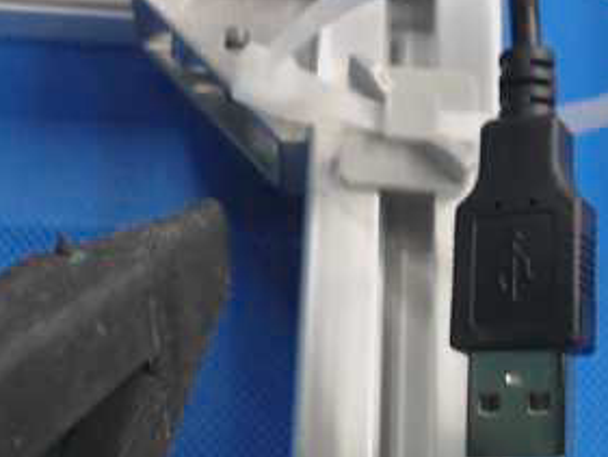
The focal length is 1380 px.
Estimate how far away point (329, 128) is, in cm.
20.4
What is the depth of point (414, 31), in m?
0.220
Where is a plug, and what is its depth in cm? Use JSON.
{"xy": [526, 228], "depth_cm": 15.8}
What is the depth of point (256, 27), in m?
0.220
